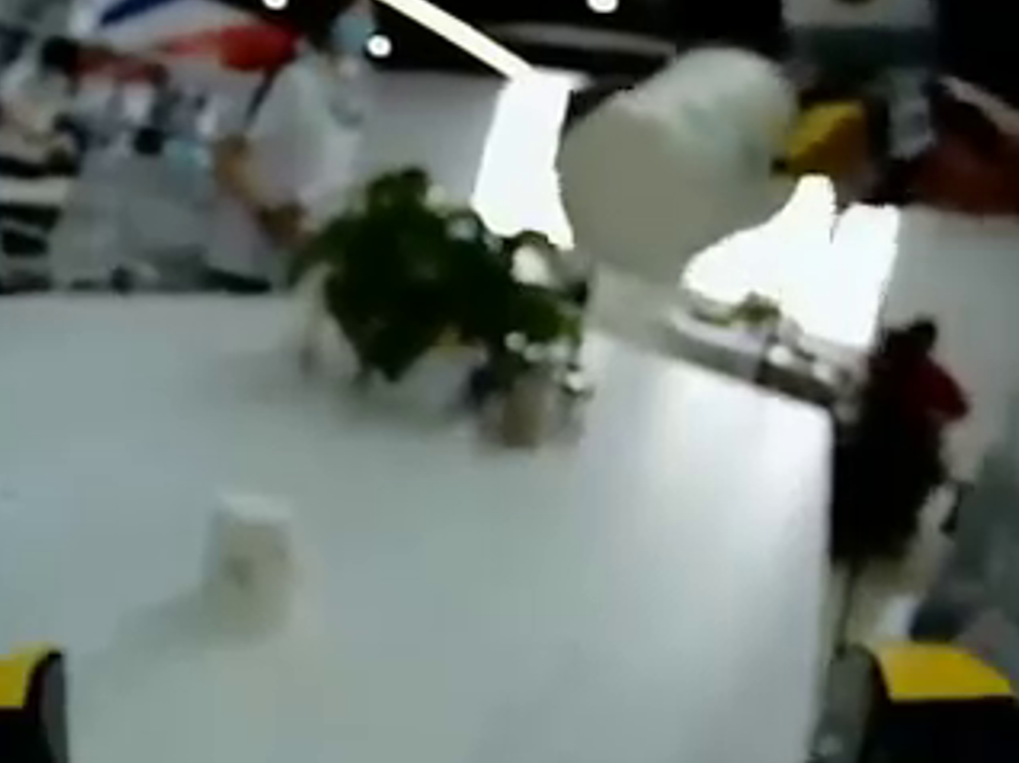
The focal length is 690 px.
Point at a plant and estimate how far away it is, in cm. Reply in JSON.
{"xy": [414, 274], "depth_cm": 78.0}
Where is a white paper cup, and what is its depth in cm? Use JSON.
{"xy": [251, 553], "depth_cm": 38.6}
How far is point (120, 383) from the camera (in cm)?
75.2
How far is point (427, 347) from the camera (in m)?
0.85
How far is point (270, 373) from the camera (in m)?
0.93
